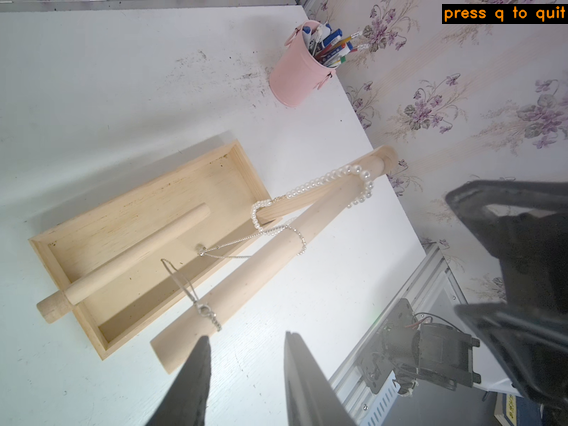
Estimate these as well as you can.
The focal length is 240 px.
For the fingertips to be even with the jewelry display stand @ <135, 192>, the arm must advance 234 millimetres.
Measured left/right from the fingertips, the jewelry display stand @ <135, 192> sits 155 millimetres left.
